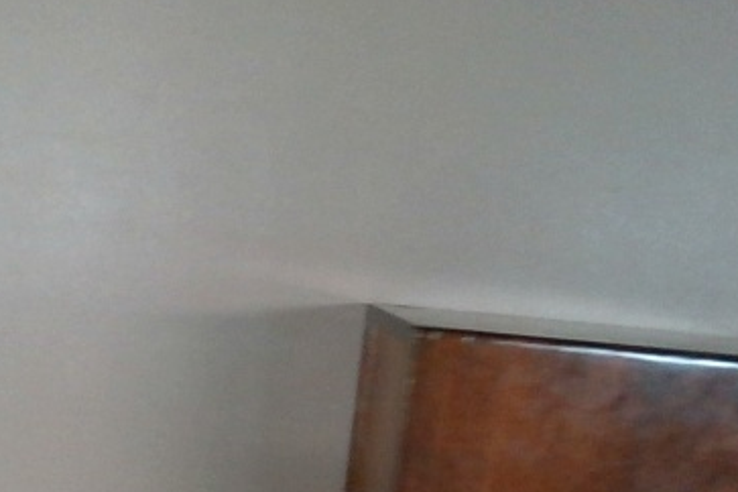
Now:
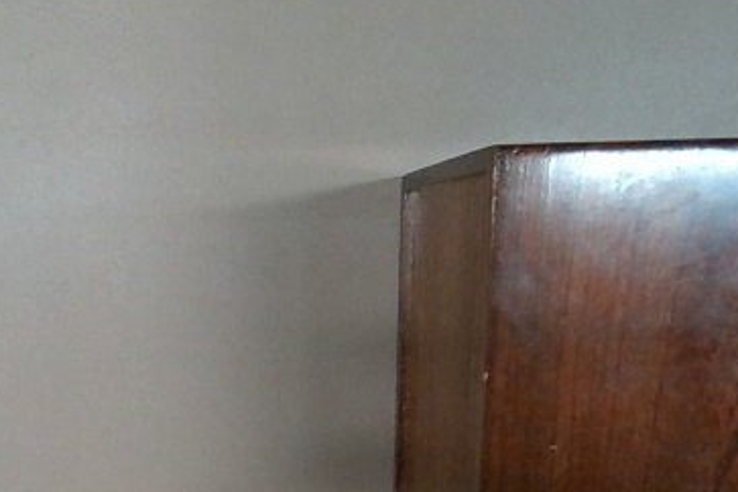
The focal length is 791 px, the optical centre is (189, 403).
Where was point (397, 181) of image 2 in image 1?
[360, 308]
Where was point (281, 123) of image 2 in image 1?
[251, 236]
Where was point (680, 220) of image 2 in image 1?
[602, 426]
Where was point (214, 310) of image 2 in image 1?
[165, 412]
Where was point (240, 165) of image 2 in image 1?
[206, 273]
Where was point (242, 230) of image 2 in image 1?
[201, 338]
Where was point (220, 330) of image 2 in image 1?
[169, 433]
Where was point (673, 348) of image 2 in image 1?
out of view
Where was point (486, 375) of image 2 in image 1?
out of view
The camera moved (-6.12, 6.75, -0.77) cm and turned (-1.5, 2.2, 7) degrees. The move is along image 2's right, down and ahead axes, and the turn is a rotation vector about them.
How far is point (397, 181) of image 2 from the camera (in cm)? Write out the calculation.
Match in image 1: (360, 308)
Lens distortion: small
With the camera's turn undone = (360, 308) rotated by (1.5, -2.2, -7) degrees = (315, 269)
Disparity in y = 269 - 181 = 88 px
Pixels from centre = 269 - 403 = -134 px
Depth = (focal length * move down - pixels from centre * move ahead) / disparity = (791 * 6.75 - (-134) * (-0.77)) / 88 = (5339.25 - 103.18) / 88 = 5236.07 / 88 = 59.5 cm
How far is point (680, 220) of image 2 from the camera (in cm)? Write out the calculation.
Match in image 1: (602, 426)
Lens distortion: small
With the camera's turn undone = (602, 426) rotated by (1.5, -2.2, -7) degrees = (563, 357)
Disparity in y = 357 - 220 = 137 px
Pixels from centre = 357 - 403 = -46 px
Depth = (focal length * move down - pixels from centre * move ahead) / disparity = (791 * 6.75 - (-46) * (-0.77)) / 137 = (5339.25 - 35.42) / 137 = 5303.83 / 137 = 38.7 cm
